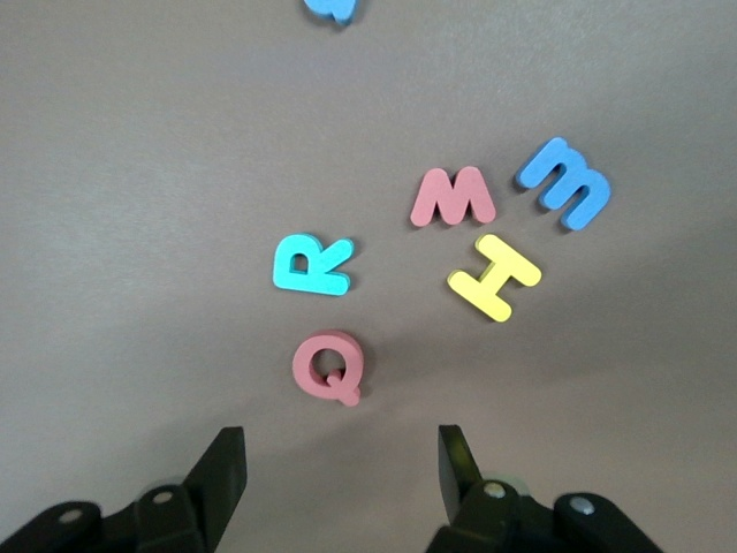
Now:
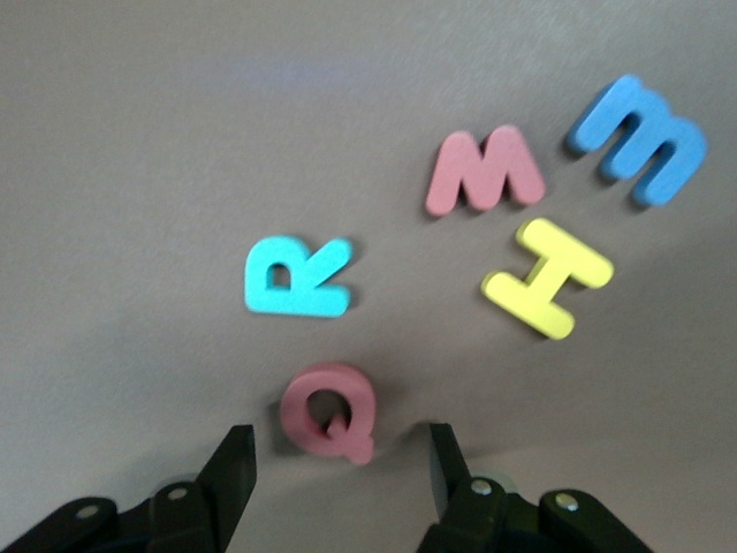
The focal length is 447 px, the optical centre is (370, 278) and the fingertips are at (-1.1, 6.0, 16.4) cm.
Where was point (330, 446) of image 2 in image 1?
[328, 391]
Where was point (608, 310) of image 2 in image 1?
[538, 304]
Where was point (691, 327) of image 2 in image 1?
[598, 320]
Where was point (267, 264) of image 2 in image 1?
[291, 254]
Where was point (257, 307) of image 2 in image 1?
[281, 284]
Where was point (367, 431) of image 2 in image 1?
[356, 382]
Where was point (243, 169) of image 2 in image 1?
[276, 182]
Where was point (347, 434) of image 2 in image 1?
[341, 384]
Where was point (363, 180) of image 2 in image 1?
[365, 196]
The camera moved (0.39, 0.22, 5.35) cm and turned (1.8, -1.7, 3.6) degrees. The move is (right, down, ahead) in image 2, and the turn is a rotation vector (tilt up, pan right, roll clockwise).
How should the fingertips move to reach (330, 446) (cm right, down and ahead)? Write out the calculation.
Match in image 1: (328, 391)
Lens distortion: small
Without the rotation = (328, 391) rotated by (-1.8, 1.7, -3.6) degrees = (349, 408)
Shift in y = 408 − 446 = -38 px
Pixels from centre = 408 − 278 = 130 px
Depth = (focal length × move down − pixels from centre × move ahead) ÷ shift = (447 × 0.22 − 130 × 5.35) ÷ (-38) = (98.34 − 695.5) ÷ (-38) = -597.16 ÷ (-38) = 15.7 cm
Right of the camera = (x − centre x) × depth ÷ focal length = (330 − 370) × 15.7 ÷ 447 = -1.4 cm
Down from the camera = (y − centre y) × depth ÷ focal length = (446 − 278) × 15.7 ÷ 447 = 5.9 cm
Offset = (right, down, depth) − fingertips = (-1.4, 5.9, 15.7) − (-1.1, 6.0, 16.4) = (-0.3, -0.1, -0.7) cm
Is that point where the fingertips would close? yes
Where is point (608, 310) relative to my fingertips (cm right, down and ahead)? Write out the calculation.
Match in image 1: (538, 304)
Lens distortion: small
Without the rotation = (538, 304) rotated by (-1.8, 1.7, -3.6) degrees = (555, 307)
Shift in x = 555 − 608 = -53 px
Pixels from centre = 555 − 370 = 185 px
Depth = (focal length × move right − pixels from centre × move ahead) ÷ shift = (447 × 0.39 − 185 × 5.35) ÷ (-53) = (174.33 − 989.75) ÷ (-53) = -815.42 ÷ (-53) = 15.4 cm
Right of the camera = (x − centre x) × depth ÷ focal length = (608 − 370) × 15.4 ÷ 447 = 8.2 cm
Down from the camera = (y − centre y) × depth ÷ focal length = (310 − 278) × 15.4 ÷ 447 = 1.1 cm
Offset = (right, down, depth) − fingertips = (8.2, 1.1, 15.4) − (-1.1, 6.0, 16.4) = (9.3, -4.9, -1.0) cm
Is that point where the fingertips would close? no
